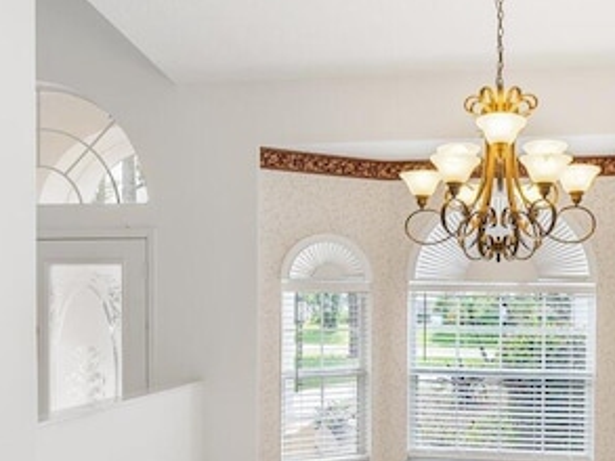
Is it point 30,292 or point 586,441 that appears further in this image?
point 586,441

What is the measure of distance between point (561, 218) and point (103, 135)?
10.6 feet

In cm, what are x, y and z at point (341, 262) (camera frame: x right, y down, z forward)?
(26, 24, 441)

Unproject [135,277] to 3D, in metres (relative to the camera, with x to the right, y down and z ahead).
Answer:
(-1.10, 0.34, 4.47)

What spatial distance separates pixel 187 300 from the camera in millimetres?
4303

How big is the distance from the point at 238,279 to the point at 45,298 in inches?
55.4

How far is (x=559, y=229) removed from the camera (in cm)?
423

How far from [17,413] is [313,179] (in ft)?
7.80

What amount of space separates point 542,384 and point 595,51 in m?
2.23

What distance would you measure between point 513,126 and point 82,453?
246 cm

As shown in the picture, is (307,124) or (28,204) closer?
(28,204)

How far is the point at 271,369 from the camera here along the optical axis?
419 cm

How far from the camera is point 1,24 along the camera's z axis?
2.67m

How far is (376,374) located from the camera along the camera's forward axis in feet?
14.4

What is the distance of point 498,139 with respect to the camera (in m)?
2.28

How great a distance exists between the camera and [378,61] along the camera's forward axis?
3987mm

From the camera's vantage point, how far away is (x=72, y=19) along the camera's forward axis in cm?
474

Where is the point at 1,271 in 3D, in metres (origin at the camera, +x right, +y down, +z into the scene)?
(-1.09, 0.17, 2.56)

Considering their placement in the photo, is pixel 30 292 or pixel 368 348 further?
pixel 368 348

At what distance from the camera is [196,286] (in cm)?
430

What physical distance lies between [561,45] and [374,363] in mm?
2415
